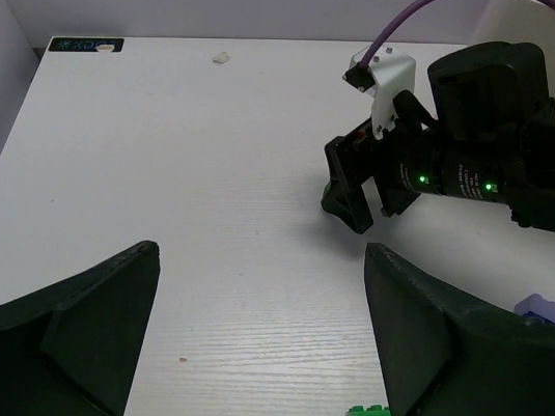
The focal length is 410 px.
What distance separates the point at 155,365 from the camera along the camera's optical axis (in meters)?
0.379

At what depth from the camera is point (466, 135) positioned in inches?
11.55

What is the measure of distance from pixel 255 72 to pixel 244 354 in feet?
1.330

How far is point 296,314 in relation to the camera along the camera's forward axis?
0.411 meters

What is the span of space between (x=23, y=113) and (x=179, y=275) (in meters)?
0.333

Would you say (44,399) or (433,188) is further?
(433,188)

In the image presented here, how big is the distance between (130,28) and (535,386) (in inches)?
27.85

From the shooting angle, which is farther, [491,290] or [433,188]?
[491,290]

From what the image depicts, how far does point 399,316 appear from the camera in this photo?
106 mm

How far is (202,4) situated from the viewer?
605 mm

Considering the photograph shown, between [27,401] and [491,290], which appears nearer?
[27,401]

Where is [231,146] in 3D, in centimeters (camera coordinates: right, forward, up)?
(-5.9, 52.6, 7.9)

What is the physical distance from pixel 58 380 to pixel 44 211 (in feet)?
1.449

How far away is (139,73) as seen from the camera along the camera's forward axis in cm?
59.6

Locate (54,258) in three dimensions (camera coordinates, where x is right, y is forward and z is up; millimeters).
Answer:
(-239, 432, -54)

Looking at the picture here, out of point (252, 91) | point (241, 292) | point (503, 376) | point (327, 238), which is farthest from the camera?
point (252, 91)

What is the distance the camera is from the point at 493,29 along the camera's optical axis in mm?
364

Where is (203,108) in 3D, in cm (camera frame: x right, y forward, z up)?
(-10.2, 56.2, 13.8)

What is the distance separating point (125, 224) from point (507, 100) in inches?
15.23

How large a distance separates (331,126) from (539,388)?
520 mm

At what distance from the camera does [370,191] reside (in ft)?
1.634

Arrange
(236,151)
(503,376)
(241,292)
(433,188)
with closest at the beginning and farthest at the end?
(503,376), (433,188), (241,292), (236,151)

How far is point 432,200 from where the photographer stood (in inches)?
19.47
